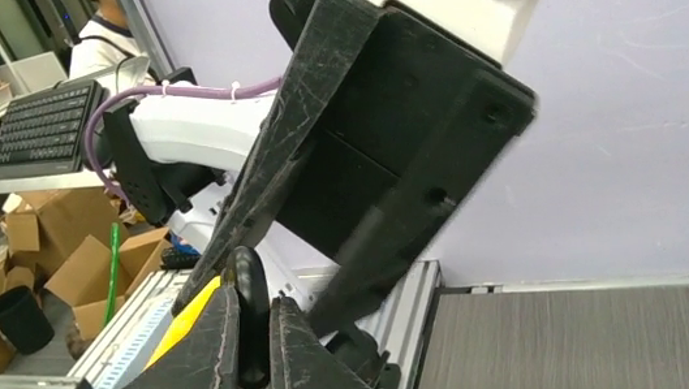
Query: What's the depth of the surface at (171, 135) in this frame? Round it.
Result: 18 inches from the camera.
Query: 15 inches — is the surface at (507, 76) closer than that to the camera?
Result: Yes.
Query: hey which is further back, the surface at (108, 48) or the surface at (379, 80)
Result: The surface at (108, 48), it's more distant.
